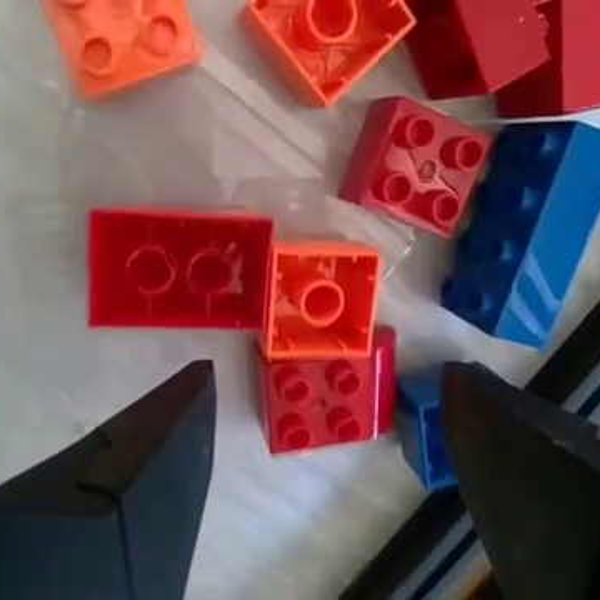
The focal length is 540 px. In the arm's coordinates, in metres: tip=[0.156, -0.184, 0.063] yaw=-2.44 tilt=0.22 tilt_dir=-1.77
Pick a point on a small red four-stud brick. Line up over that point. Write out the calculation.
Small red four-stud brick: pixel (325, 392)
Where the gripper would land: (281, 328)
Error right in the image ≈ 0.015 m
Error up in the image ≈ -0.023 m
Image right, in the arm's axes = (cos(yaw), sin(yaw)) = (cos(-2.44), sin(-2.44)) = (-0.764, -0.645)
Image up, in the arm's axes = (-sin(yaw), cos(yaw)) = (0.645, -0.764)
Move = error right · image right + error up · image up = 0.015 · (-0.764, -0.645) + (-0.023) · (0.645, -0.764) = (-0.026, 0.008) m
Goal = tip + move = (0.156, -0.184) + (-0.026, 0.008) = (0.130, -0.176) m
Distance to move = √((-0.026)² + 0.008²) = 0.027 m
Lined up before moving (within 0.02 m)? 0.027 ≥ 0.02, so no
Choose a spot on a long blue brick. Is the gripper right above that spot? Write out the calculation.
Long blue brick: pixel (532, 225)
Where the gripper would land: (281, 328)
Error right in the image ≈ 0.070 m
Error up in the image ≈ 0.029 m
Image right, in the arm's axes = (cos(yaw), sin(yaw)) = (cos(-2.44), sin(-2.44)) = (-0.764, -0.645)
Image up, in the arm's axes = (-sin(yaw), cos(yaw)) = (0.645, -0.764)
Move = error right · image right + error up · image up = 0.070 · (-0.764, -0.645) + 0.029 · (0.645, -0.764) = (-0.035, -0.067) m
Goal = tip + move = (0.156, -0.184) + (-0.035, -0.067) = (0.121, -0.251) m
Distance to move = √((-0.035)² + (-0.067)²) = 0.076 m
Lined up (within 0.02 m)? 0.076 ≥ 0.02, so no
